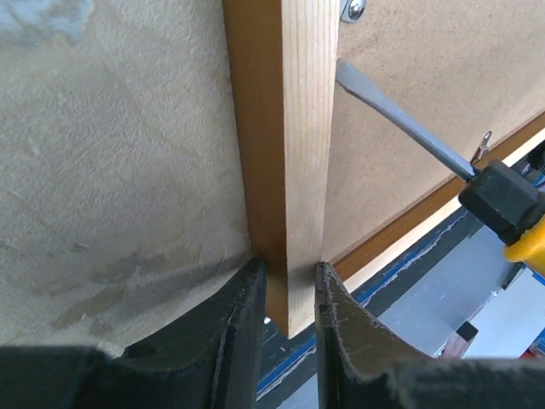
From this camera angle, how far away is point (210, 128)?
10.6 centimetres

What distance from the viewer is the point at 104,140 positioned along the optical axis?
0.091 metres

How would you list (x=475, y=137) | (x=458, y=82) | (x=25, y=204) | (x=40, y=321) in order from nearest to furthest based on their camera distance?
(x=25, y=204) → (x=40, y=321) → (x=458, y=82) → (x=475, y=137)

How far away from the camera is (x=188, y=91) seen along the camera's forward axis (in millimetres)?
96

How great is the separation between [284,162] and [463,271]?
385 millimetres

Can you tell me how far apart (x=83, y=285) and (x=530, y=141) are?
0.843 feet

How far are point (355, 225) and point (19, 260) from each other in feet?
0.402

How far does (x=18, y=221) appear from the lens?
90 millimetres

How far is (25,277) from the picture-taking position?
9.9 cm

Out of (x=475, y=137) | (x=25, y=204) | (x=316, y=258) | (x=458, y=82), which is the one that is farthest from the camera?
(x=475, y=137)

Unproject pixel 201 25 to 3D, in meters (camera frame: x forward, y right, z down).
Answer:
(0.089, -0.015, -0.038)

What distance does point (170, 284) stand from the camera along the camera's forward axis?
0.435ft

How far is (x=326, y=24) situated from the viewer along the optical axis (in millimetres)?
84

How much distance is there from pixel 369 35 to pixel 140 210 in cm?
8.0

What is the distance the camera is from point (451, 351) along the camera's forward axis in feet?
2.285

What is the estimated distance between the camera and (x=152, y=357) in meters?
0.070

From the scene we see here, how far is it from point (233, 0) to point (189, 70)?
18 mm

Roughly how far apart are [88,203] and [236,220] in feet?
0.157

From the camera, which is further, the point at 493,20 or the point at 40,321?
the point at 493,20

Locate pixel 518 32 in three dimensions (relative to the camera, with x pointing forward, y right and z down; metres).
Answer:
(0.172, 0.108, -0.076)

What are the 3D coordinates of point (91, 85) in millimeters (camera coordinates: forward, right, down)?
(83, -34, -23)

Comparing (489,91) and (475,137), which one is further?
(475,137)

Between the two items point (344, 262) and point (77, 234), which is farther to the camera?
point (344, 262)
